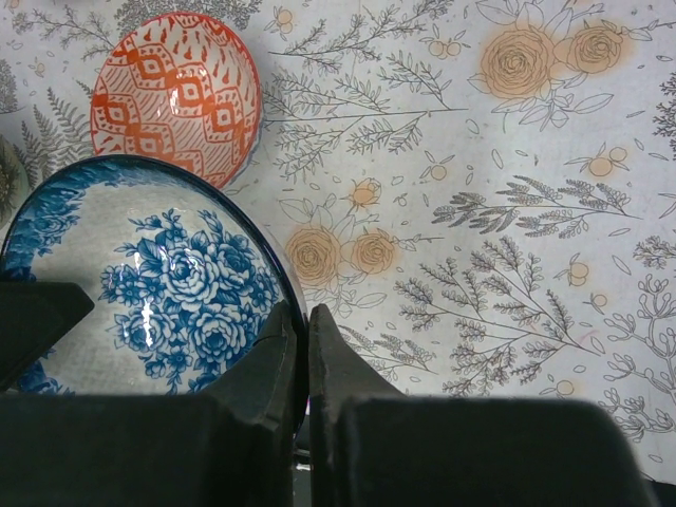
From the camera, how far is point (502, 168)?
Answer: 11.1 inches.
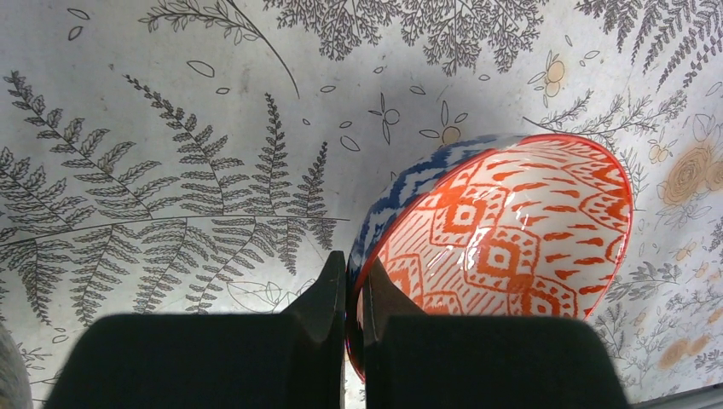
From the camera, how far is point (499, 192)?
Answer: 6.5 inches.
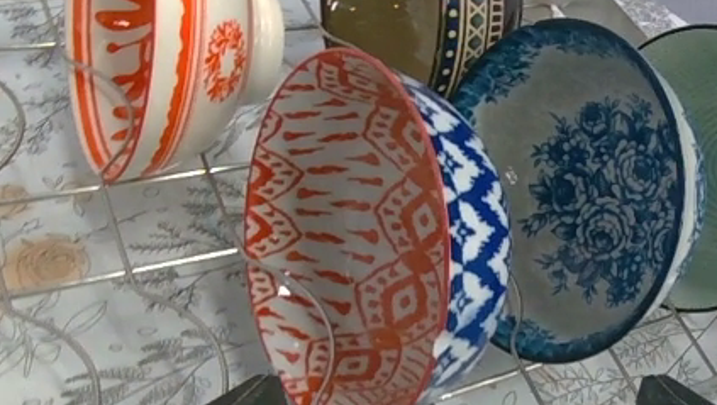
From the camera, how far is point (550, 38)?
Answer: 9.9 inches.
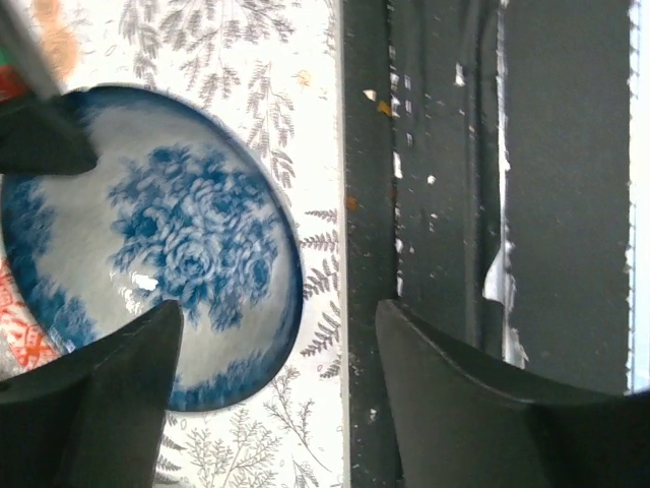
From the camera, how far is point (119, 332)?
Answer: 4.0 inches.
